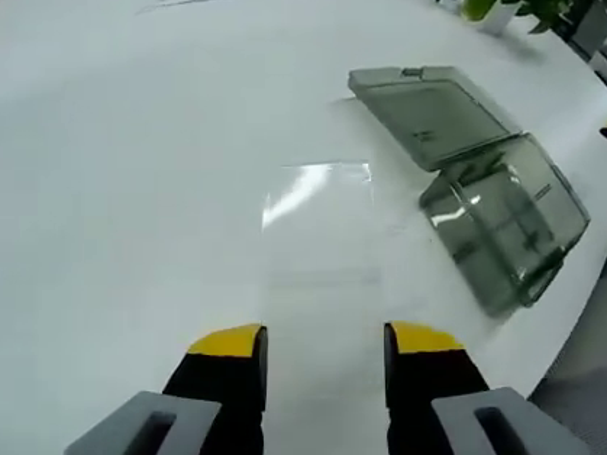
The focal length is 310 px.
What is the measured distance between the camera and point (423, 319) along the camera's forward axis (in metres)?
0.187

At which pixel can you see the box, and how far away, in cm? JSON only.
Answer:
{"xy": [507, 220], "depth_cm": 24.1}

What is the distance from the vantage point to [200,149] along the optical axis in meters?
0.213

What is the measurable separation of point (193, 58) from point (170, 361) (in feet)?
0.884

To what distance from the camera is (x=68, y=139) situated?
0.192m

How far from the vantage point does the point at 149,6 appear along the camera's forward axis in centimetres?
30.2

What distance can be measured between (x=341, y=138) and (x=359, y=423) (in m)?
0.212

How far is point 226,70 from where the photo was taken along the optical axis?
25.9cm

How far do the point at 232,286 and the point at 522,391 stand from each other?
0.232 m

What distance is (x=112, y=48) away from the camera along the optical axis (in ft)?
0.819

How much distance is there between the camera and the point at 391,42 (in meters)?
0.352

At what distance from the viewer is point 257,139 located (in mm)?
227

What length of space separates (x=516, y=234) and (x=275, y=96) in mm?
257

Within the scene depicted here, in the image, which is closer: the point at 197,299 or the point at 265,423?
the point at 265,423

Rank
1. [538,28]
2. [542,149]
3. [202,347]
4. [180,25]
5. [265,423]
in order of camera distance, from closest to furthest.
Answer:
[202,347]
[265,423]
[542,149]
[180,25]
[538,28]

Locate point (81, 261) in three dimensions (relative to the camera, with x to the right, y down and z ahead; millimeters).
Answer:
(-142, 26, 158)

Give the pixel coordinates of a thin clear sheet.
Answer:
[317,194]

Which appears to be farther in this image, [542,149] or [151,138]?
[542,149]

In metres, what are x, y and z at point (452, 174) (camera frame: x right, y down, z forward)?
(0.118, -0.040, 0.220)
